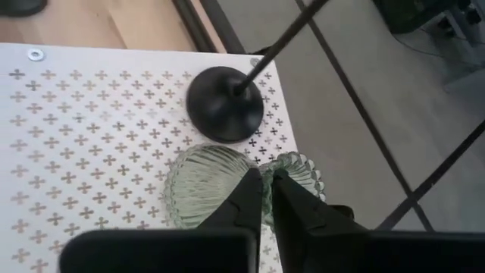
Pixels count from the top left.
claw tip to the white perforated stand near 90,136 distance (cm):
13
